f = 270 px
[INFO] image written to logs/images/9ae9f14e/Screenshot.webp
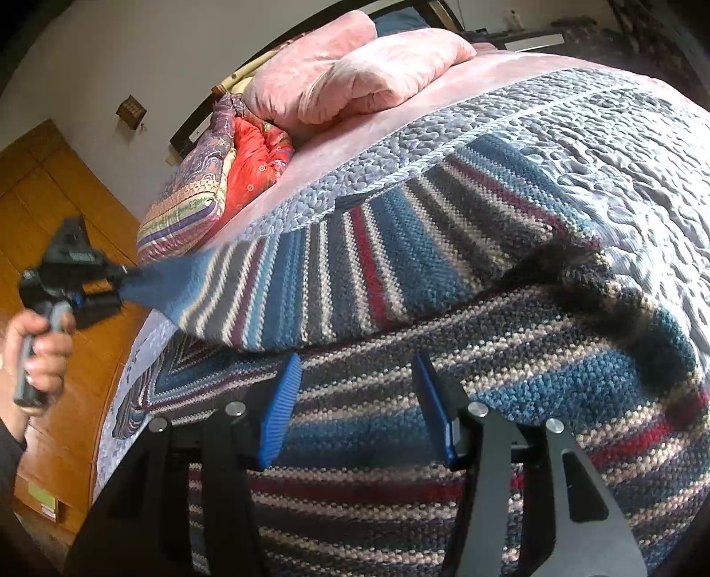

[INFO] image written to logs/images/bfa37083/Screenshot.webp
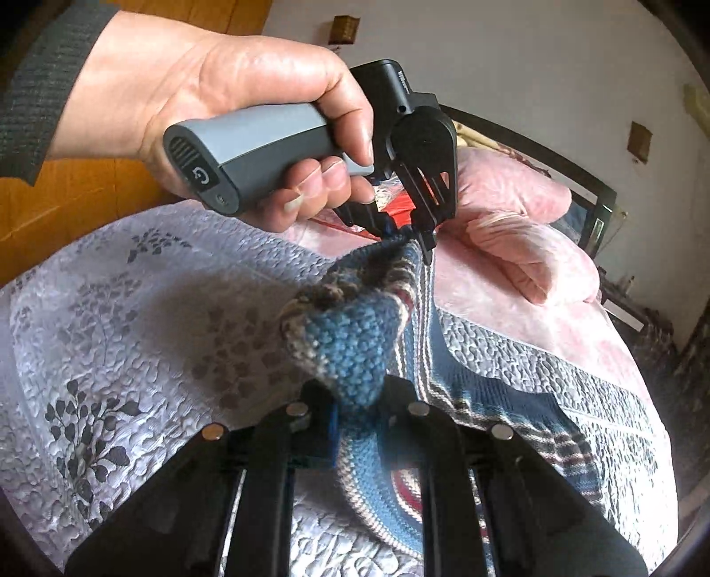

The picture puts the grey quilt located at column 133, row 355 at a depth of 248 millimetres.
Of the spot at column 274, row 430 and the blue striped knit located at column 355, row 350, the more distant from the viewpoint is the blue striped knit located at column 355, row 350.
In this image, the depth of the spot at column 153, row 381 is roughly 235 millimetres.
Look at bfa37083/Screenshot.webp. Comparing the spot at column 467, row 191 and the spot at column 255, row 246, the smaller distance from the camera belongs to the spot at column 255, row 246.
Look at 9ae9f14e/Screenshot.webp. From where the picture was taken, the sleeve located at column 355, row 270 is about 221 millimetres away.
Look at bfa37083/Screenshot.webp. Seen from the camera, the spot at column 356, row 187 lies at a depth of 196 millimetres.
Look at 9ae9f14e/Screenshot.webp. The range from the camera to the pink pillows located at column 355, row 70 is 498 millimetres.
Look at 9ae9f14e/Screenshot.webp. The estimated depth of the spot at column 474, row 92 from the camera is 364 millimetres.
